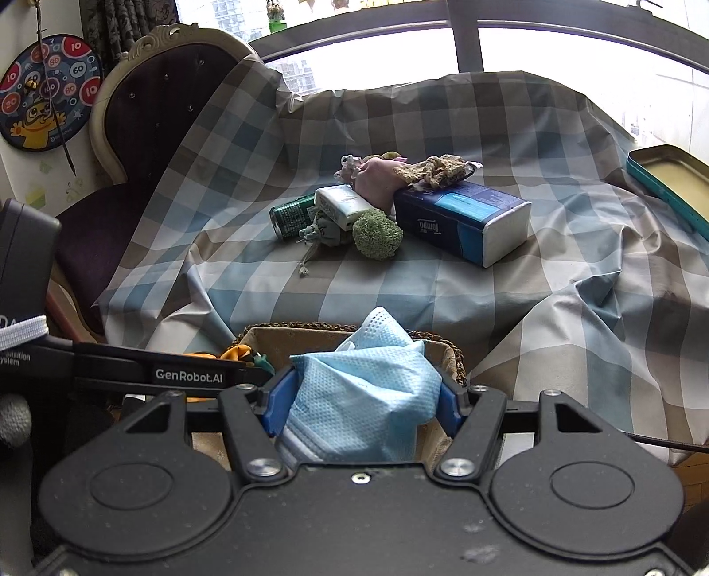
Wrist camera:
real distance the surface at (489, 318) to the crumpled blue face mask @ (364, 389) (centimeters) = 24.1
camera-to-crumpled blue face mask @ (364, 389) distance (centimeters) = 11.0
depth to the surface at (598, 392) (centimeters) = 20.4
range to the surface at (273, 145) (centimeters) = 75.2
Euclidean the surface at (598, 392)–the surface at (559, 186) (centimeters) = 44.1
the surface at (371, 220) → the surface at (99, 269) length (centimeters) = 61.4
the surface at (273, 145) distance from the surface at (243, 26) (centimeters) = 51.5
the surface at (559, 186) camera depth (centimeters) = 50.7
